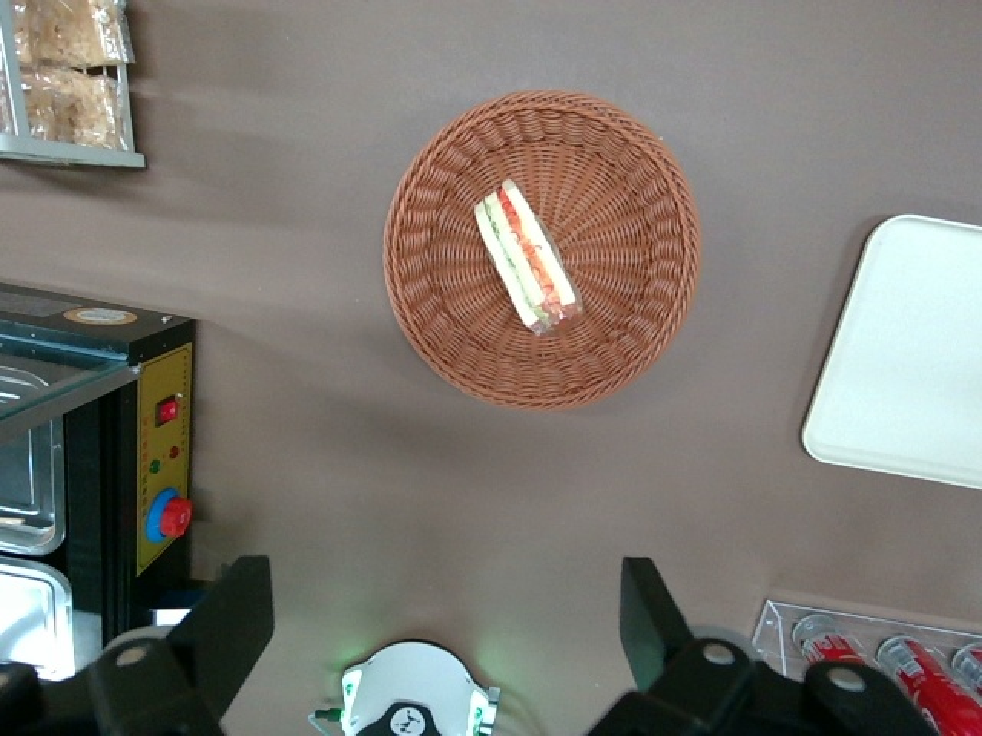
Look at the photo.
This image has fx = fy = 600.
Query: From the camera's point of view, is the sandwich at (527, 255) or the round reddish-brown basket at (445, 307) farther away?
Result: round reddish-brown basket
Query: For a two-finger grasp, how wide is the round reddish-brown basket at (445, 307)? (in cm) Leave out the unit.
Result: 29.0
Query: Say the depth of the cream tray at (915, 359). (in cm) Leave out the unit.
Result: 61.7
